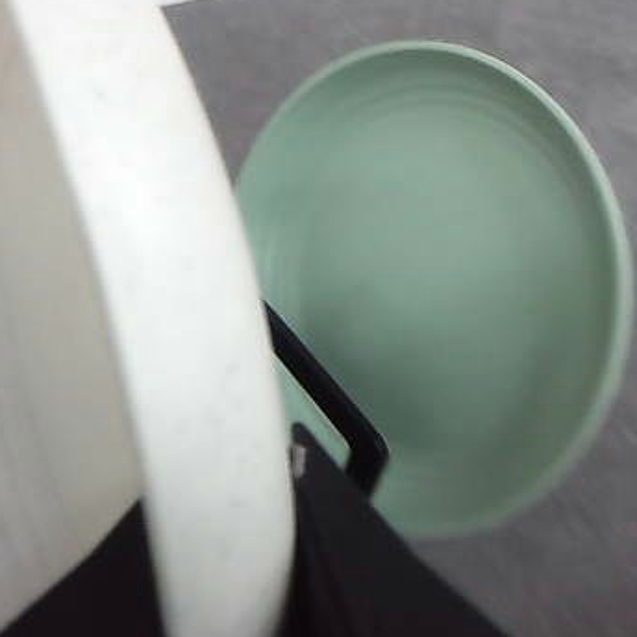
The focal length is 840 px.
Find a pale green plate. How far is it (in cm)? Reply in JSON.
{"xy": [434, 217], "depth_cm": 36.6}
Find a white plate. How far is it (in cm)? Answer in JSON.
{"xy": [67, 274], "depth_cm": 17.2}
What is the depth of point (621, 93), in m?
0.69
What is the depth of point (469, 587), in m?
0.37
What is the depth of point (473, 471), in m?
0.33
